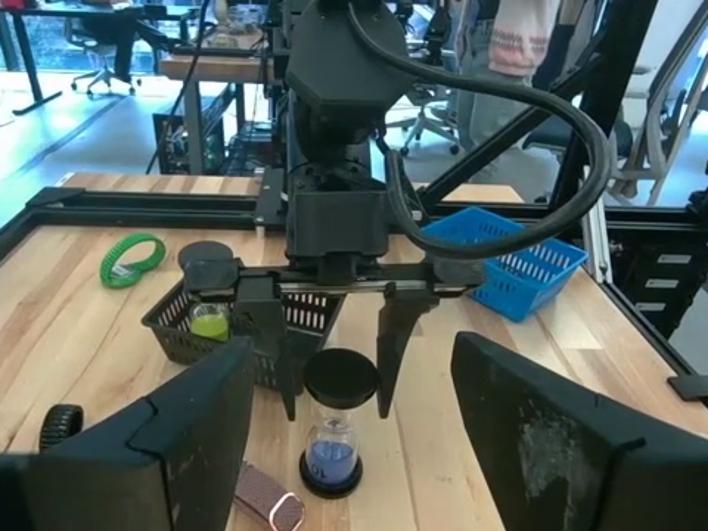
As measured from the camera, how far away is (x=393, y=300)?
0.286 metres

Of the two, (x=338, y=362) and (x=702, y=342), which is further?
(x=702, y=342)

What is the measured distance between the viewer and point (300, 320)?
0.476 m

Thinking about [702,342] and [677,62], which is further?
[677,62]

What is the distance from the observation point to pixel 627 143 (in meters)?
2.271

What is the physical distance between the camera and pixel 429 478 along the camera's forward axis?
1.153ft

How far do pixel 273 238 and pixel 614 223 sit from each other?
1.582 feet

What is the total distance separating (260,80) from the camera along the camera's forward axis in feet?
5.839

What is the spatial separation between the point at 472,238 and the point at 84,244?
1.648 feet

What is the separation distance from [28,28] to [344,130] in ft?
16.663

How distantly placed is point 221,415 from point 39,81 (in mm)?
5304

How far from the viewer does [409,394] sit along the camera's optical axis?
42.0 centimetres

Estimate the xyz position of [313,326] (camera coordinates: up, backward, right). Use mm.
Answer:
(-61, -473, -41)

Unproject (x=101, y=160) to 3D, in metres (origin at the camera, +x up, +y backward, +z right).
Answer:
(0.709, -3.078, -1.701)

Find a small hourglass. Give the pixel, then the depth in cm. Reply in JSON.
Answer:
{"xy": [332, 421], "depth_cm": 31.1}

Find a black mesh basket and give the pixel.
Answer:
[230, 313]

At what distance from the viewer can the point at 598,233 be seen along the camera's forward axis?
62.2 cm

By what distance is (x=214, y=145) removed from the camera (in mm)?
2433
